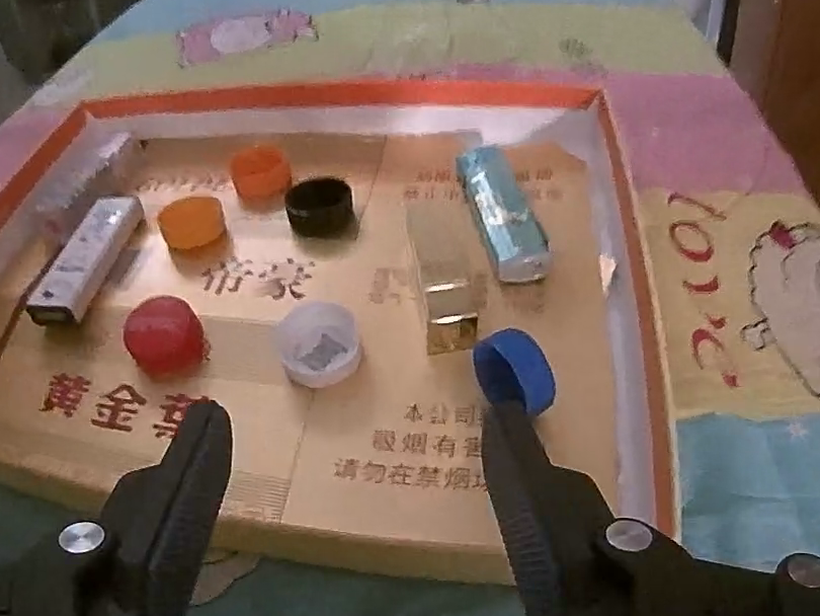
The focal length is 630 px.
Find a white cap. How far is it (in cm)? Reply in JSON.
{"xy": [318, 342], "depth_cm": 21.5}
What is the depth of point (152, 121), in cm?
34.7
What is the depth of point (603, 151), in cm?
27.0
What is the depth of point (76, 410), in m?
0.217
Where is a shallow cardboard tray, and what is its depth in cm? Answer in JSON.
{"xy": [639, 270], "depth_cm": 20.2}
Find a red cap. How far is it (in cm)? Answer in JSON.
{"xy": [163, 332], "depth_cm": 22.4}
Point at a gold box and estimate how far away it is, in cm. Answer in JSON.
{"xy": [452, 295], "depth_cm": 21.3}
